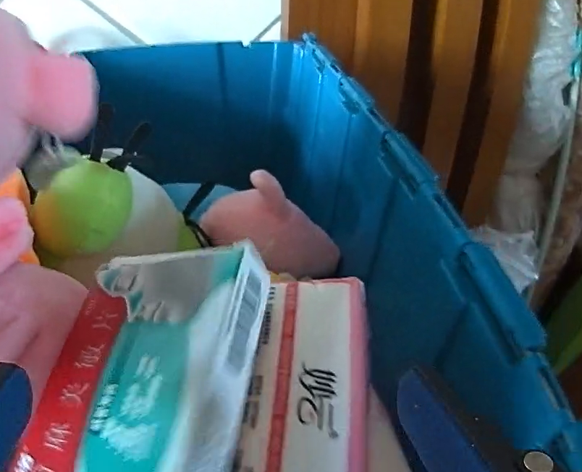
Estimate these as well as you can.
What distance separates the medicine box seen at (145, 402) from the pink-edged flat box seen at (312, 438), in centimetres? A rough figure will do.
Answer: 5 cm
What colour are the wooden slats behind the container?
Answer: The wooden slats are brown.
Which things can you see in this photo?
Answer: I can see a plastic bin, plush toys, printed packages, wooden slats, clear plastic wrapping and the dark tips of a gripper.
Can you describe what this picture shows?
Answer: A blue plastic bin holds several colourful plush toys and a couple of printed packages, with wooden slats and clear plastic wrapping beside it.
